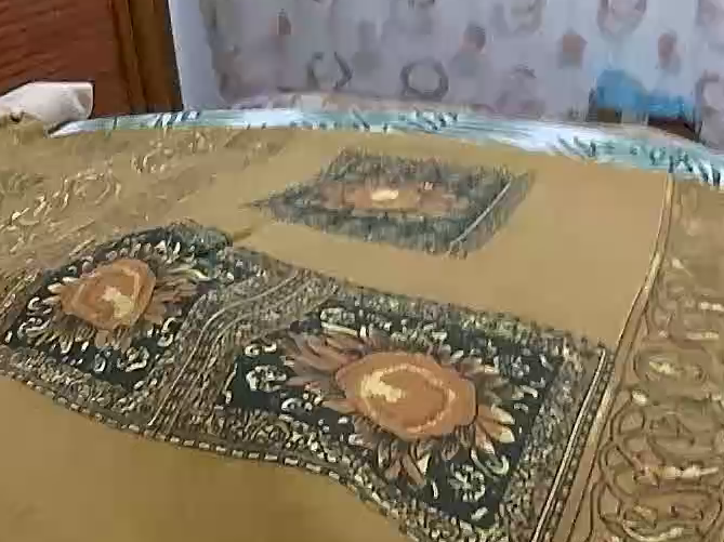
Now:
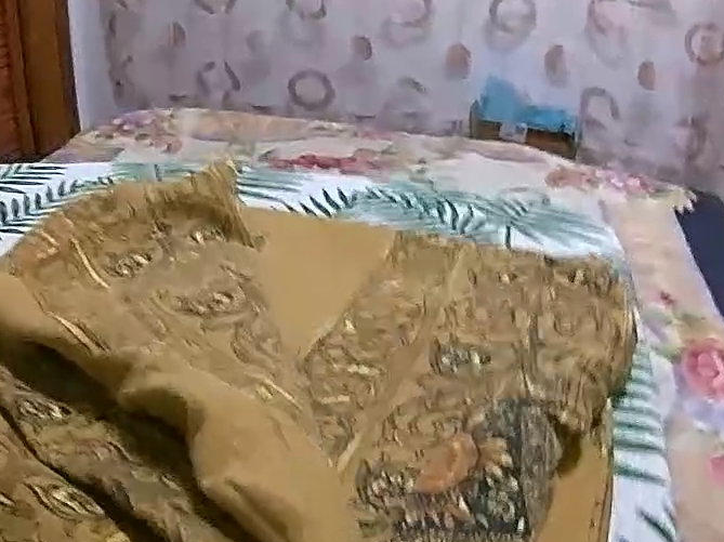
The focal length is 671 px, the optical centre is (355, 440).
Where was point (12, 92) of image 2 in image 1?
[125, 74]
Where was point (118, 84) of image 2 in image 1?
[224, 77]
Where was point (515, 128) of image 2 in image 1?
[636, 116]
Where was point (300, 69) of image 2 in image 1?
[413, 59]
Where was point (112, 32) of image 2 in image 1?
[213, 25]
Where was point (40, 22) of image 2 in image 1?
[149, 6]
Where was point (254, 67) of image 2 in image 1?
[365, 58]
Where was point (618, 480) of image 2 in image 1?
out of view
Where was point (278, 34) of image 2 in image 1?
[388, 23]
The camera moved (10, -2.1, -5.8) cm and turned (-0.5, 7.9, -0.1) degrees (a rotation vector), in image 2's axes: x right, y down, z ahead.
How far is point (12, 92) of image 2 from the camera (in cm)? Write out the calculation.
Same point in image 1: (125, 74)
Lens distortion: too large to triangulate
Estimated depth ~ 117.3 cm
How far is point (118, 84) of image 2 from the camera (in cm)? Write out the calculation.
Same point in image 1: (224, 77)
Lens distortion: too large to triangulate
Estimated depth ~ 207.4 cm
